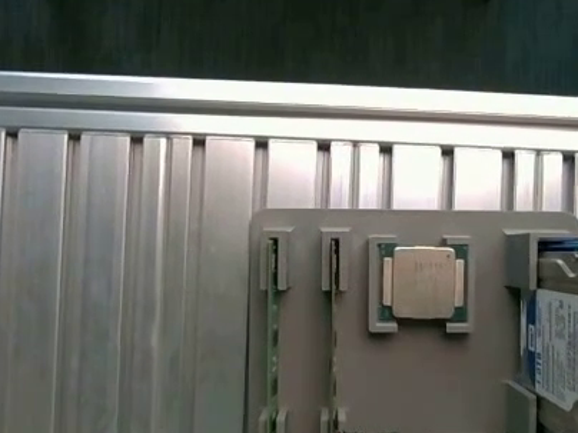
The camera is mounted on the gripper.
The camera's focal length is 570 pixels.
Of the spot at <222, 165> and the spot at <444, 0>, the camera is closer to the spot at <222, 165>.
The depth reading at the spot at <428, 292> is 331 mm.
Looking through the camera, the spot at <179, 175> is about 369 mm away.
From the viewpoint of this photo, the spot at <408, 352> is 342 mm away.
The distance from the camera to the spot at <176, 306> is 362 mm.
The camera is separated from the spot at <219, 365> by 357 mm.
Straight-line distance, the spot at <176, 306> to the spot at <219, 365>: 46 mm.
